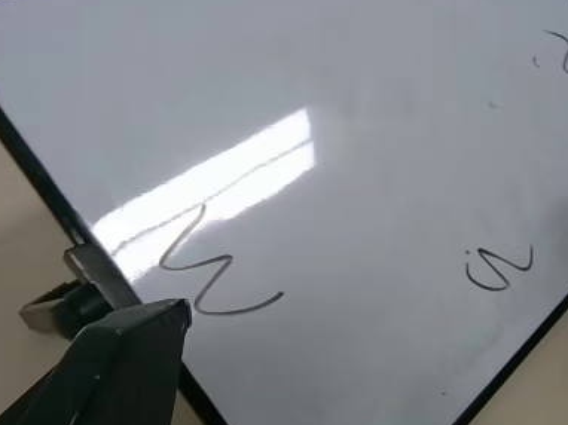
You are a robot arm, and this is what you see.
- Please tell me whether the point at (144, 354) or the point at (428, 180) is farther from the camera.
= point at (428, 180)
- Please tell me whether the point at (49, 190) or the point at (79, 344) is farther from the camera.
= point at (49, 190)
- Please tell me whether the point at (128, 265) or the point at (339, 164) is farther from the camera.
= point at (339, 164)
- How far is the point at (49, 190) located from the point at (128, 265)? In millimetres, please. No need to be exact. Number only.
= 29
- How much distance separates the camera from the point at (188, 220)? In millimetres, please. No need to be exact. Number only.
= 179
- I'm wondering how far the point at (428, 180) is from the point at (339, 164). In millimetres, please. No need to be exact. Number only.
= 38
